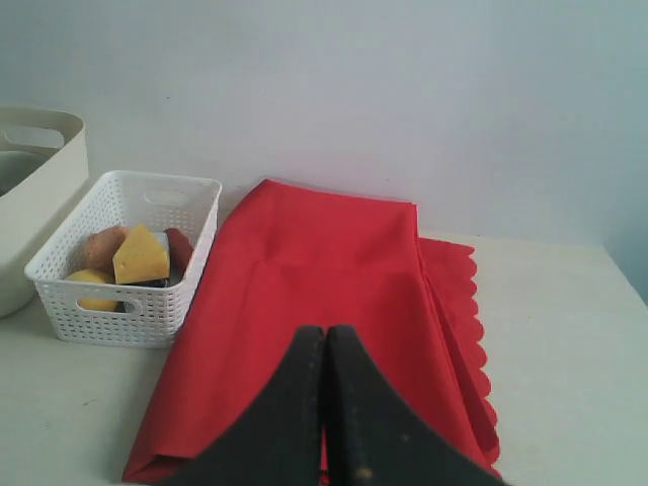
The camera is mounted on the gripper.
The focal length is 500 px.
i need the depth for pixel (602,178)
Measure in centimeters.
67.9 cm.
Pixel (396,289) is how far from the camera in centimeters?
60.1 cm.
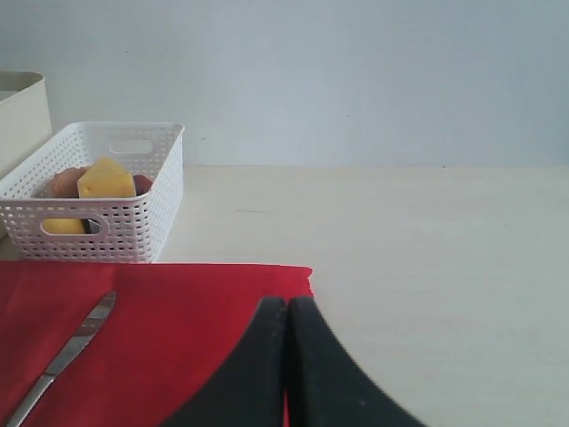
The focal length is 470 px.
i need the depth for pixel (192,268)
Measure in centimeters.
45.1 cm.
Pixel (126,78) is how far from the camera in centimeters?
64.0 cm.
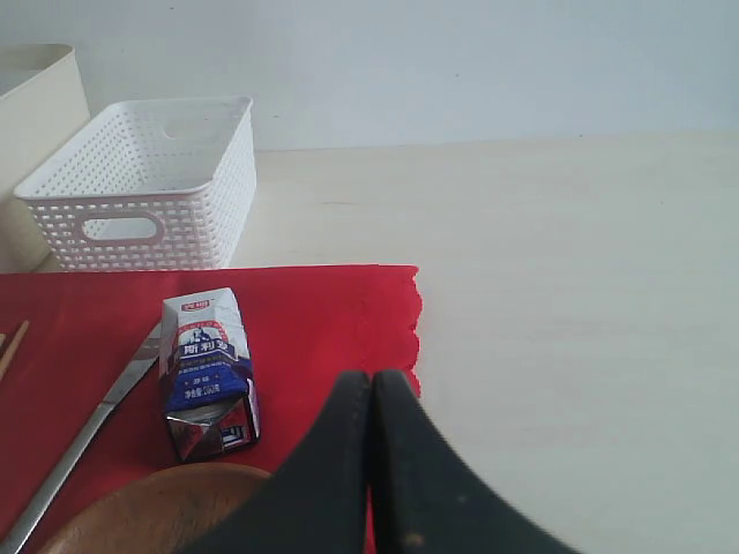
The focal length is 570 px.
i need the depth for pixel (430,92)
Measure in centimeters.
65.0 cm.
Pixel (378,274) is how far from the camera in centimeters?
43.2 cm.
